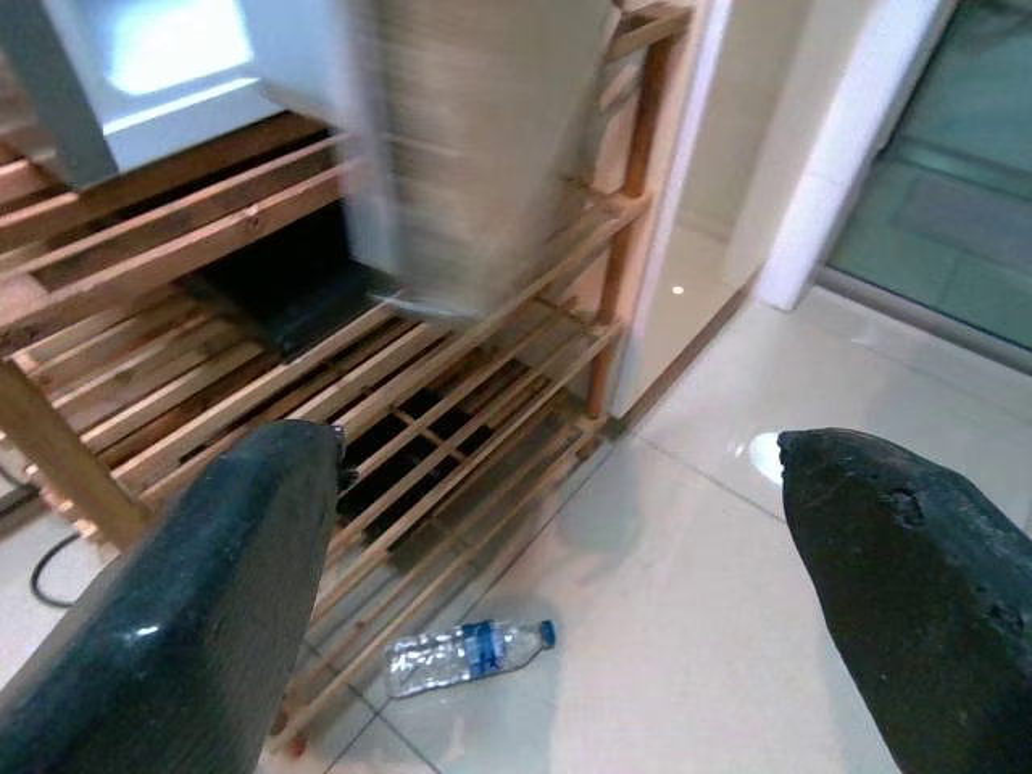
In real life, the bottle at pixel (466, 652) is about 0.21m long.
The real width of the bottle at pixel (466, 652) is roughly 0.06m.
